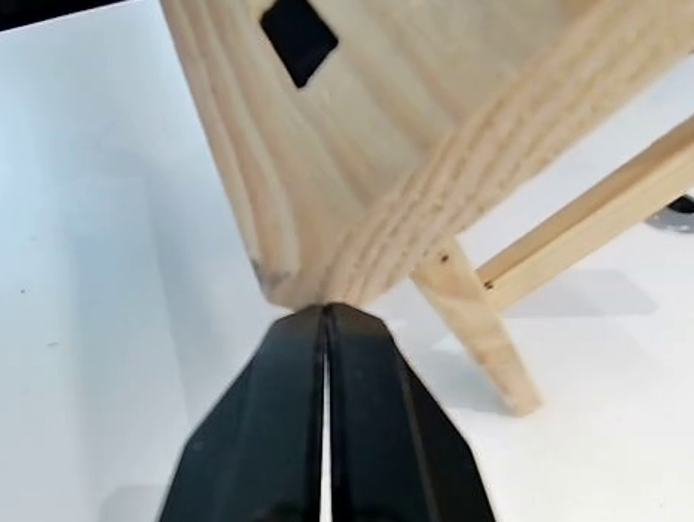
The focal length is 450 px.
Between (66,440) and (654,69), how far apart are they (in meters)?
0.308

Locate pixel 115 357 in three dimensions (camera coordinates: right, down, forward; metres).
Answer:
(-0.156, 0.065, 0.289)

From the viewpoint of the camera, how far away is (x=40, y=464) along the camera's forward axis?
240mm

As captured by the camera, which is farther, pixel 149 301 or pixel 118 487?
pixel 149 301

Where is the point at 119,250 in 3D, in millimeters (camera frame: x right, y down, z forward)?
(-186, -9, 358)

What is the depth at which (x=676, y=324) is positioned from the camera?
319 mm

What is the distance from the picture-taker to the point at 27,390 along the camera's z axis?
270mm

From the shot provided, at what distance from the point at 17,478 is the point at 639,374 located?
0.378 metres

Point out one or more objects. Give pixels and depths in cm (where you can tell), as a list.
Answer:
- crossbar [620,195]
- leg [485,327]: 20.4 cm

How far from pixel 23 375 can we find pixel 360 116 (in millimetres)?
296

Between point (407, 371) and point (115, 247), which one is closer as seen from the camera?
point (407, 371)

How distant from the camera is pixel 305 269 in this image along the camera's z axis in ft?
0.344

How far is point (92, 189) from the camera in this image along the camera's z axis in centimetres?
41.2

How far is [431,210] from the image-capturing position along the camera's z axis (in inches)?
3.95

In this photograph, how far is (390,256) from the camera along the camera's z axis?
0.106 metres

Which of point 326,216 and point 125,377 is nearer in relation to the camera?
point 326,216

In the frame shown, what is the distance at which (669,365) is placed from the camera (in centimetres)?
29.7

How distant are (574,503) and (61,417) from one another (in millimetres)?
298
